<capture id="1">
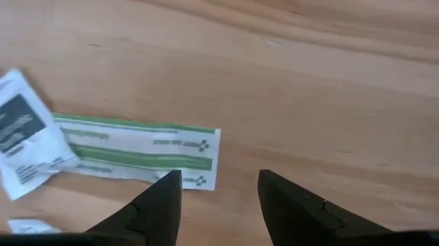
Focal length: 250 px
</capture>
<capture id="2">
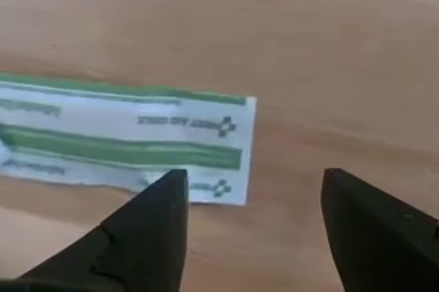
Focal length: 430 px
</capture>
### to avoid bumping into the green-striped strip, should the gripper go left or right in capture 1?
right

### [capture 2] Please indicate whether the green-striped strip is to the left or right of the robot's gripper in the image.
left

